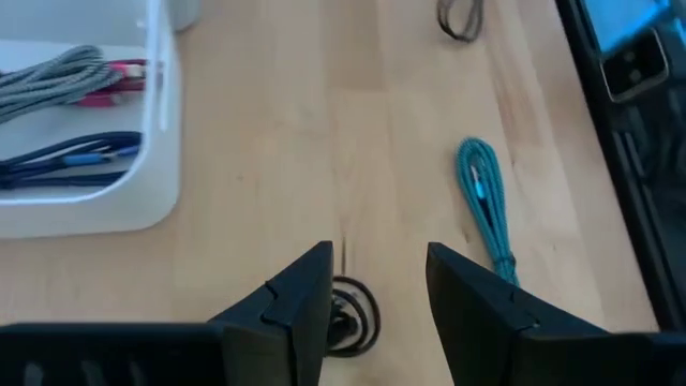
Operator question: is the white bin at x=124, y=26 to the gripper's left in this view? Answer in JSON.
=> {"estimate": true}
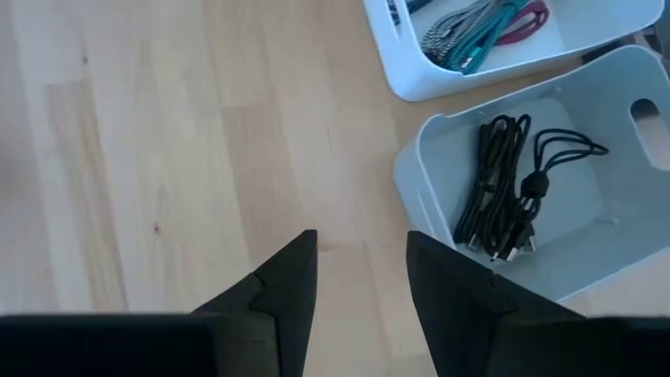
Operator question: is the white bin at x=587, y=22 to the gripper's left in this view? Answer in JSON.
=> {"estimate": false}
